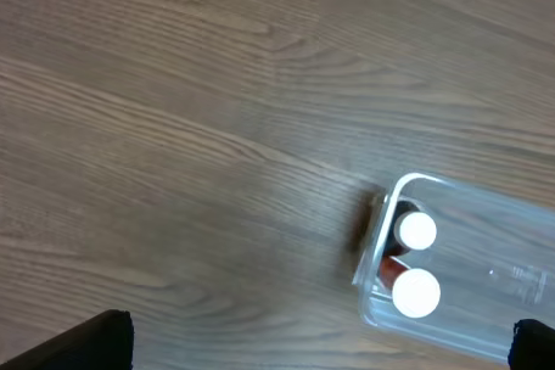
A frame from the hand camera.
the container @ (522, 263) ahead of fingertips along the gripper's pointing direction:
0.29 m
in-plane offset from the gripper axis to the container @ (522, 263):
Right: 0.22 m and down: 0.19 m
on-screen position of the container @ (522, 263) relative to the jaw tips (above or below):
Above
